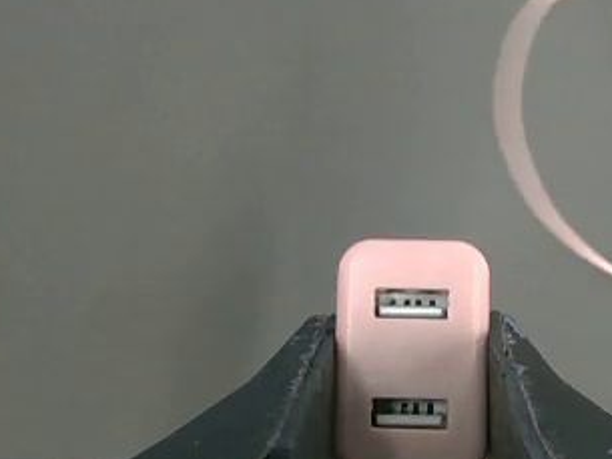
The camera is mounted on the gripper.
Q: What distance separates pixel column 448, row 199 from the camera in centimeters?
A: 30.3
Q: How far away from the viewer does pixel column 271, row 151 sit in centimeters?
A: 30.7
Q: Between pixel column 269, row 399 and pixel column 584, row 141, which is further from where the shot was taken?
A: pixel column 584, row 141
Q: Next, the distance between pixel column 271, row 151 and pixel column 269, row 399. Use centimeters.
A: 21.3
Q: Depth to pixel column 530, row 127, please. Use centimeters.
A: 31.5
